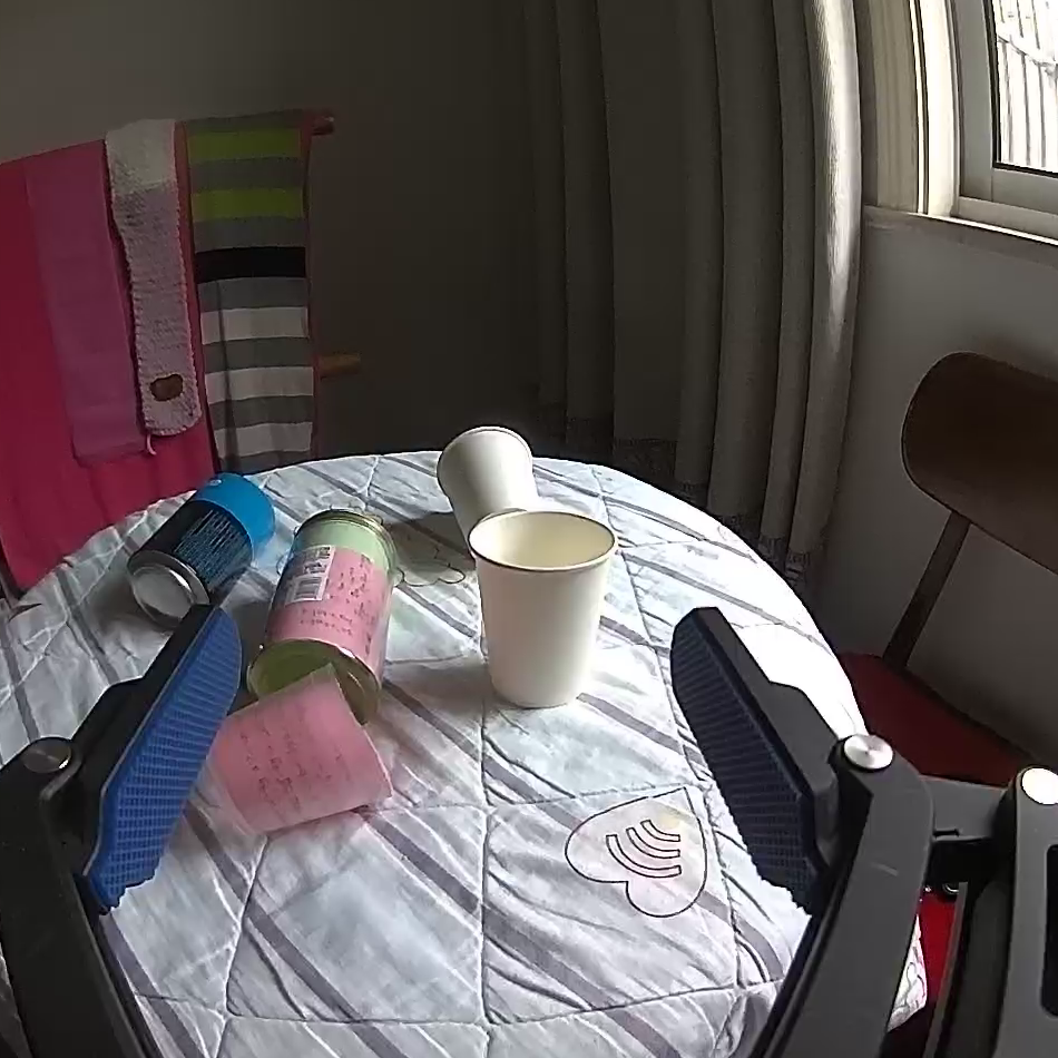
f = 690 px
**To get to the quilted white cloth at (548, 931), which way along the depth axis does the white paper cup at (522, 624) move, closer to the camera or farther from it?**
Closer

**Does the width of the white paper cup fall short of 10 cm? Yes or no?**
Yes

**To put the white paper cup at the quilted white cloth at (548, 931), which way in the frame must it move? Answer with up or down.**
Down

